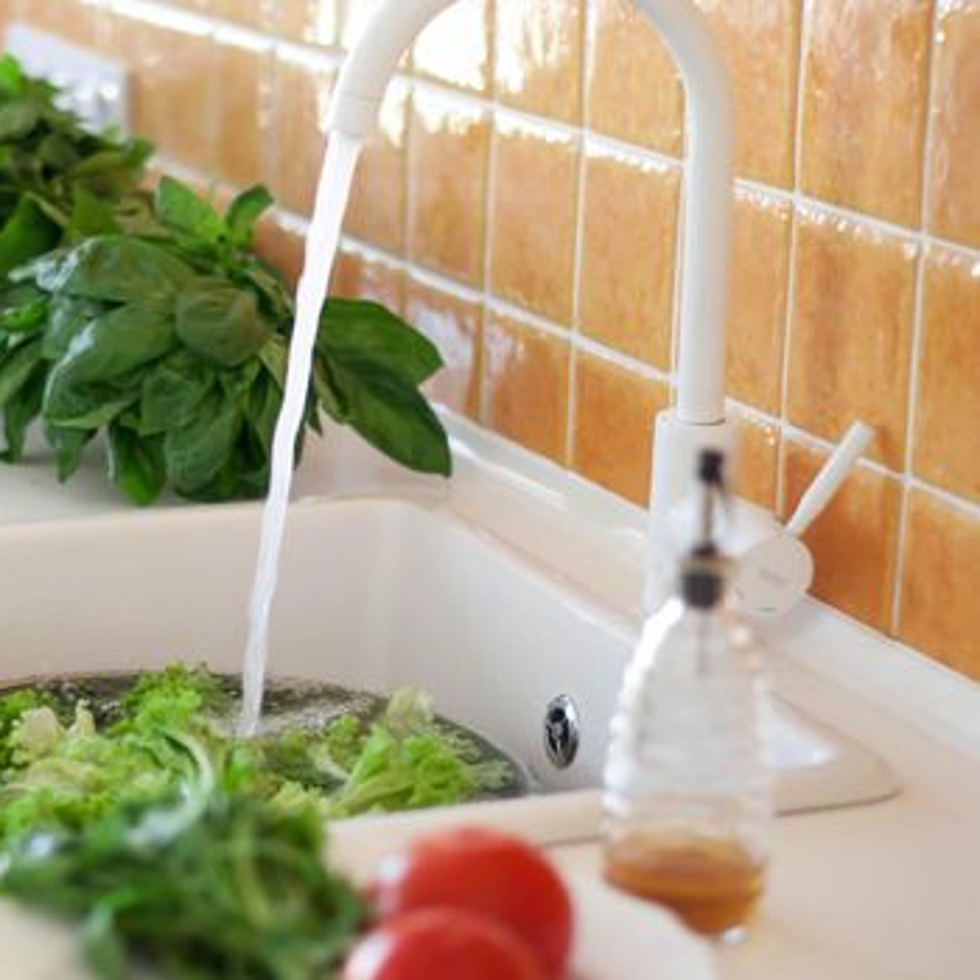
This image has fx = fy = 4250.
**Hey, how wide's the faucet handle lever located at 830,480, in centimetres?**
1.1

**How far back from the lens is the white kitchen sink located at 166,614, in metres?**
1.977

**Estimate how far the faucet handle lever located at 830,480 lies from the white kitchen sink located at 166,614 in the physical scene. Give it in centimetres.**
35.7

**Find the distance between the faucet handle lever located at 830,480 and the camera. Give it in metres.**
1.765

